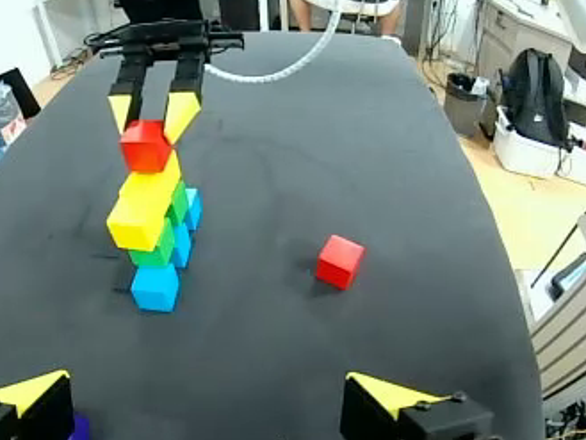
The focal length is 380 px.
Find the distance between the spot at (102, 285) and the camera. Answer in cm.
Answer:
Depth: 31.2 centimetres.
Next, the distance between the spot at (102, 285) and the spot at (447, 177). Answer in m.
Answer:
I get 0.412 metres.
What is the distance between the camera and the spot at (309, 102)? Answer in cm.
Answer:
54.5 centimetres.
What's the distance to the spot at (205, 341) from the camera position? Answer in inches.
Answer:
11.2 inches, roughly.
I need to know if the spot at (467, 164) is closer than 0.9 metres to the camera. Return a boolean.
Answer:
True
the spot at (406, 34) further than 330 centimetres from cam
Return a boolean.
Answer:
False
